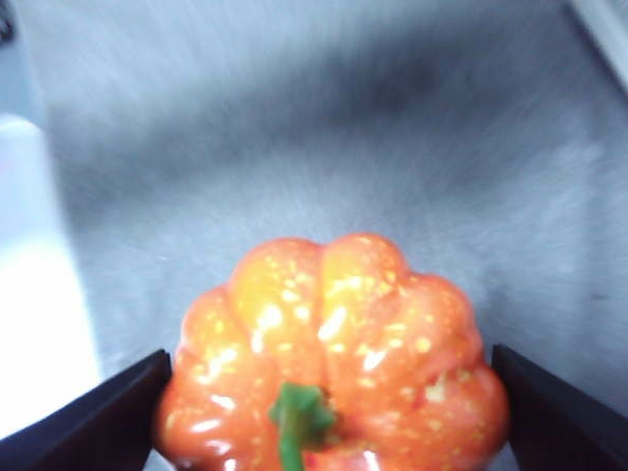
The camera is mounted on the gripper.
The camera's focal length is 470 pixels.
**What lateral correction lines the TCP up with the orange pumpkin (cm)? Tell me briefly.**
That's 0.4 cm to the right.

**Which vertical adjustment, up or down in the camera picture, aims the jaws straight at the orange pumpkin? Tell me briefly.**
Needs to go up.

